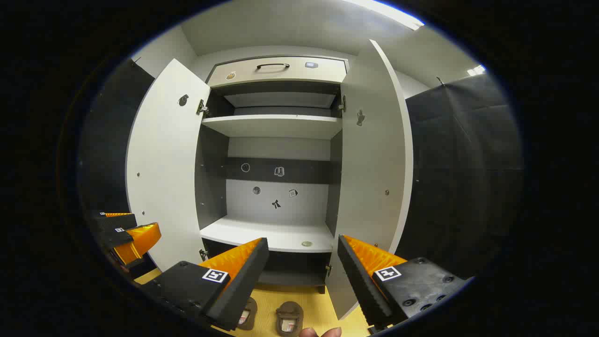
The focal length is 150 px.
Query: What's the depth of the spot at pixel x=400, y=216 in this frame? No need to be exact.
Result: Around 0.15 meters
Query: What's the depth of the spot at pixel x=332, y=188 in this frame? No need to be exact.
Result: Around 0.61 meters
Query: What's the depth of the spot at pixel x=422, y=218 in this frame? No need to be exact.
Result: Around 0.68 meters
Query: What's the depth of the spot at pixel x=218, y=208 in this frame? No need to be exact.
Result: Around 0.59 meters
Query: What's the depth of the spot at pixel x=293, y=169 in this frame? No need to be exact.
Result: Around 0.69 meters
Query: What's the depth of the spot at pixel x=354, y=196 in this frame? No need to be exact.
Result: Around 0.32 meters
